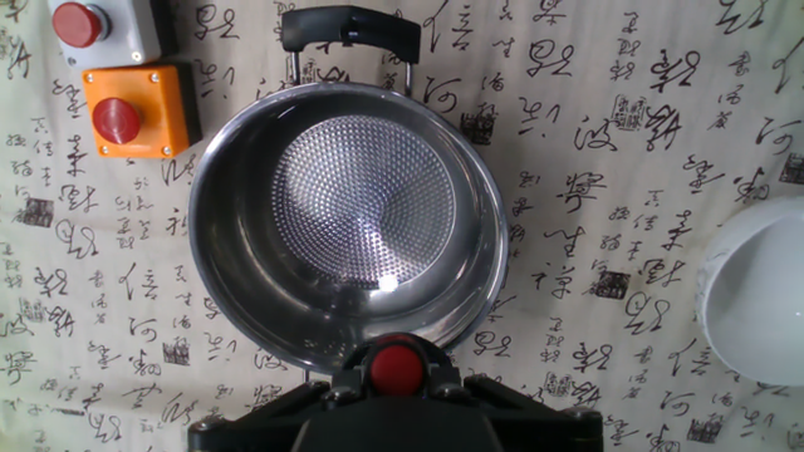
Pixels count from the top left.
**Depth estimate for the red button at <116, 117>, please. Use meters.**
0.479 meters, roughly.

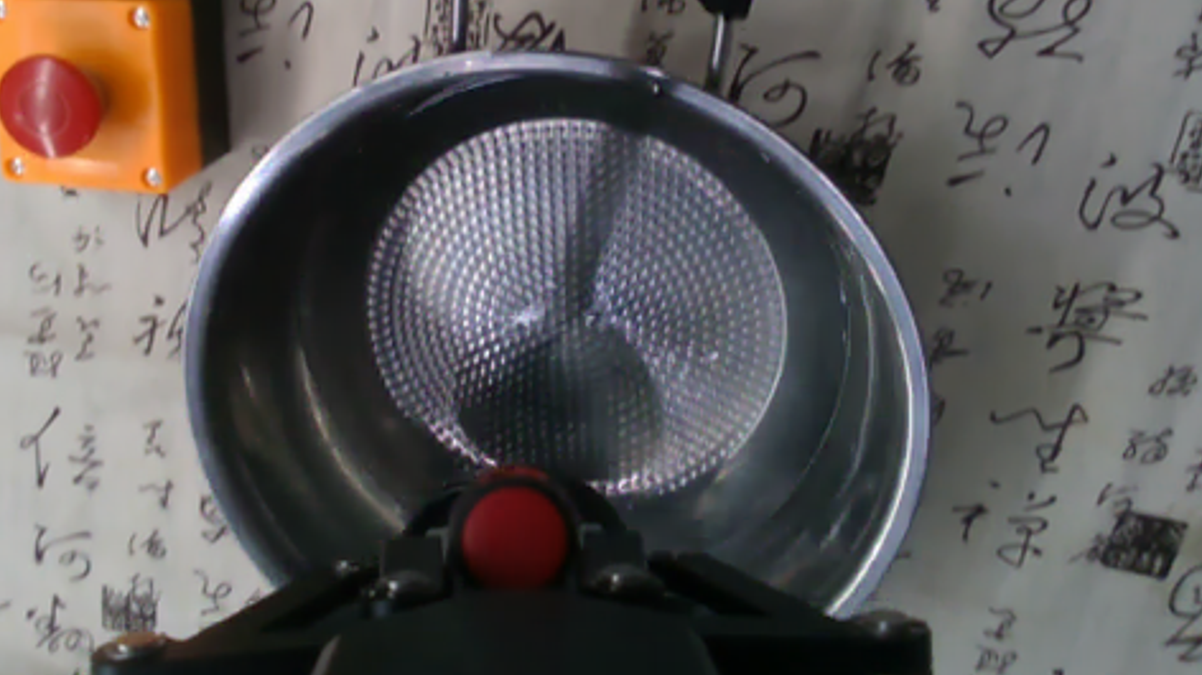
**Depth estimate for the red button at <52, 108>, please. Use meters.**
0.437 meters, roughly.

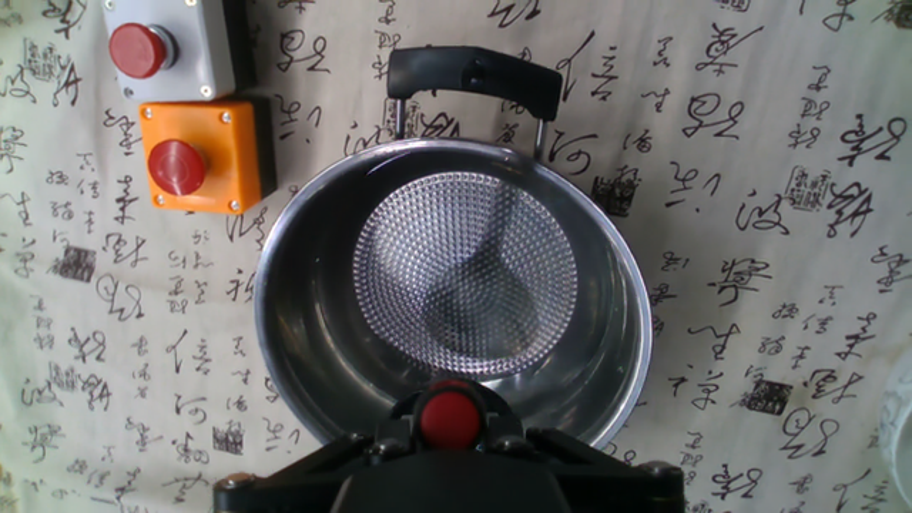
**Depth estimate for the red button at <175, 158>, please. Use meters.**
0.446 meters, roughly.

